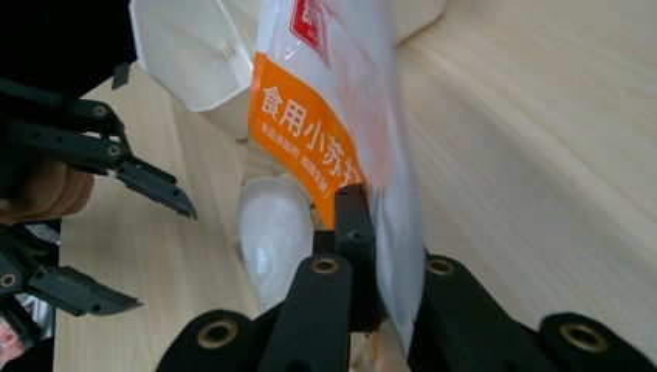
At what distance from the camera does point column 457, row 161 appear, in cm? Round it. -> 21 cm
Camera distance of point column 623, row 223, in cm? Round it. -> 17 cm
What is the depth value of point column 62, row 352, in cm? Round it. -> 25 cm
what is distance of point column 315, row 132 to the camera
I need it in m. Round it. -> 0.13 m
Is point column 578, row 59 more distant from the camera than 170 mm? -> Yes
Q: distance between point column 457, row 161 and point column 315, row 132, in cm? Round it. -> 12 cm
